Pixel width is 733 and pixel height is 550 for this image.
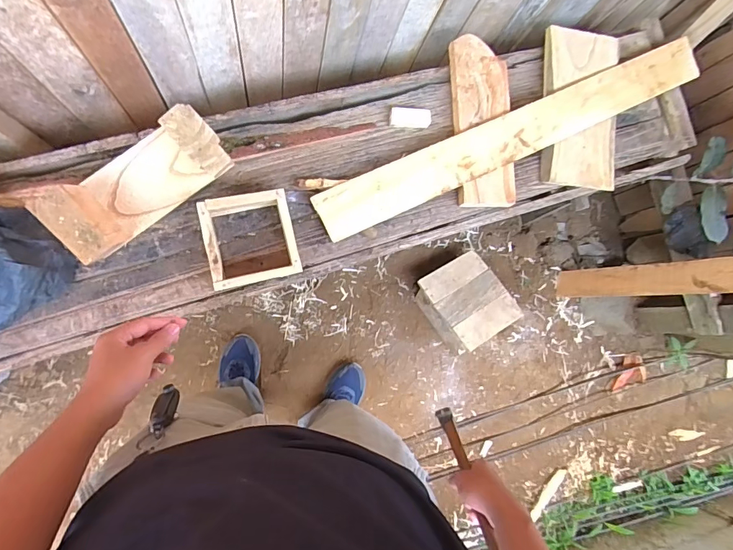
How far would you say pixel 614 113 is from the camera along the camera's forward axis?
93.9 cm

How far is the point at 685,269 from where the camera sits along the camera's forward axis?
119.0cm

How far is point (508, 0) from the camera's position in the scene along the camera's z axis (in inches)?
35.84

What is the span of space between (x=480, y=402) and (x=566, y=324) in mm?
431

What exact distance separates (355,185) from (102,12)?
1.526 ft

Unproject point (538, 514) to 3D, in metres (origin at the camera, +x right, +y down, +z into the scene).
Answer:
(0.581, 0.811, 1.461)

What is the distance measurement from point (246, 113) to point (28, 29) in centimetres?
32.8

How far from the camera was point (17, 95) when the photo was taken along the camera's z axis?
2.445 ft

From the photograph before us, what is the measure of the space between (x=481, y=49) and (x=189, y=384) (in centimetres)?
118.6

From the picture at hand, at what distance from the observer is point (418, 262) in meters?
1.48

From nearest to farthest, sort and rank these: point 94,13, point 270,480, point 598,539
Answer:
point 270,480
point 94,13
point 598,539

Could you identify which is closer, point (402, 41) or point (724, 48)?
point (402, 41)

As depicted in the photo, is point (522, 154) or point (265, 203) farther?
point (522, 154)

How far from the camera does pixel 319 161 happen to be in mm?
845

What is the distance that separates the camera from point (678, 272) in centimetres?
118.6

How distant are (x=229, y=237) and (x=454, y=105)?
0.53 m

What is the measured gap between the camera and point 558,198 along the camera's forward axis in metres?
0.96

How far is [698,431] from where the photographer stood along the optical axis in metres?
1.63

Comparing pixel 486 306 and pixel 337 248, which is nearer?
pixel 337 248

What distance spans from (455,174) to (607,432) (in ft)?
4.17

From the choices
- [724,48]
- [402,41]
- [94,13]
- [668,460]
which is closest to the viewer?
[94,13]

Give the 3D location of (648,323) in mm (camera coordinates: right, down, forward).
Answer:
(1006, 174, 1542)

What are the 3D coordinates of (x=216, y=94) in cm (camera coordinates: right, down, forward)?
(-32.2, -38.7, 92.6)
